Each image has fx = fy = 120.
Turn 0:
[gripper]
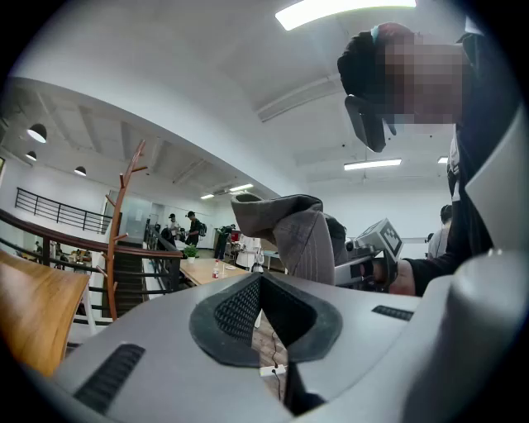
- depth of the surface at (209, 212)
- around 5.33 m
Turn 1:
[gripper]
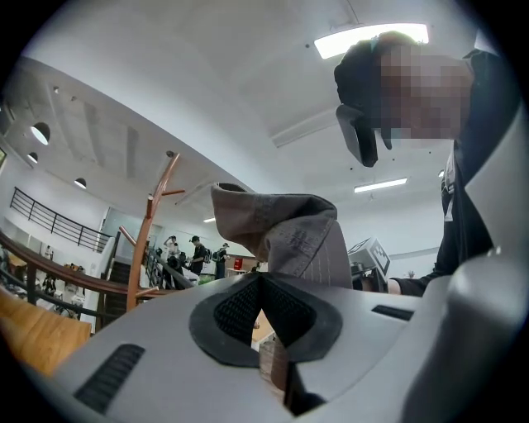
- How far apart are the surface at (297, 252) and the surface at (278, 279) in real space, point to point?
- around 0.03 m
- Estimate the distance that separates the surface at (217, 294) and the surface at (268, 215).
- around 0.08 m
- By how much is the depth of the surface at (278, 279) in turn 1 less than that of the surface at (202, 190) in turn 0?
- 5.19 m
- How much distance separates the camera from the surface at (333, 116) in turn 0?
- around 1.52 m
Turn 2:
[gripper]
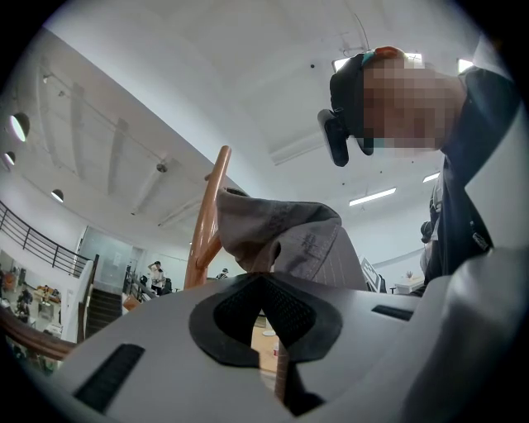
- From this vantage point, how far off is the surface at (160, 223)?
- around 4.06 m
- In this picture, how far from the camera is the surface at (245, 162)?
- around 1.28 m
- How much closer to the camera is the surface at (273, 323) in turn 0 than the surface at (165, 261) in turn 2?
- 3.76 m
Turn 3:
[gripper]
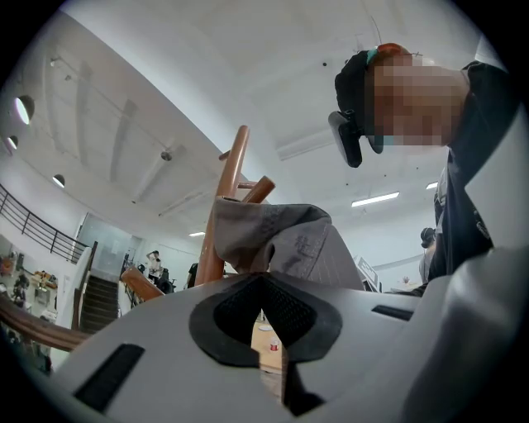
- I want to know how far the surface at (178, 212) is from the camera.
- around 3.94 m
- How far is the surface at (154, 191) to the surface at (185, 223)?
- around 1.81 m
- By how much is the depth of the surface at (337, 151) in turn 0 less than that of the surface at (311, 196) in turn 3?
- 0.57 m
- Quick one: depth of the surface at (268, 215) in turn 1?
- around 0.12 m
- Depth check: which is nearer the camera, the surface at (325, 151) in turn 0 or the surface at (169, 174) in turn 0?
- the surface at (325, 151) in turn 0
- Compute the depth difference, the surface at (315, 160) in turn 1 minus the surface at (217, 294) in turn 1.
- around 2.13 m
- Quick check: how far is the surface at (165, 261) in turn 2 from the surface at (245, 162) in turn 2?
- around 5.03 m
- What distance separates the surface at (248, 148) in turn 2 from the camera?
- around 1.44 m
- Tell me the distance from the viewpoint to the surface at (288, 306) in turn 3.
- around 0.07 m
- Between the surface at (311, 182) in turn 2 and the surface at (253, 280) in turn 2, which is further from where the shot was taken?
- the surface at (311, 182) in turn 2
